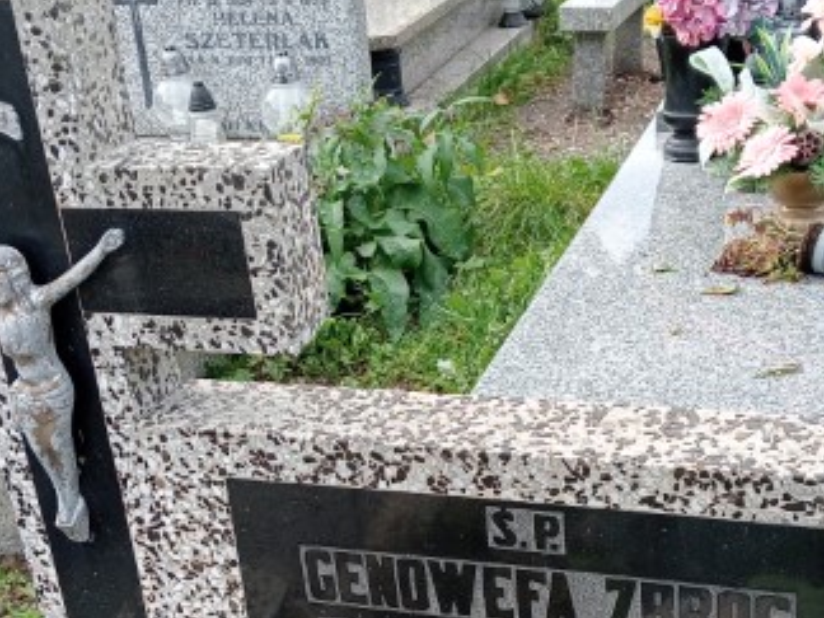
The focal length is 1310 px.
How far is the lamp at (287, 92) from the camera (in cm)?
389.1
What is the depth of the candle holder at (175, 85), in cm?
414.9
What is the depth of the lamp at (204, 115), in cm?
380.8
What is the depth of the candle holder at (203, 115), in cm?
380.8
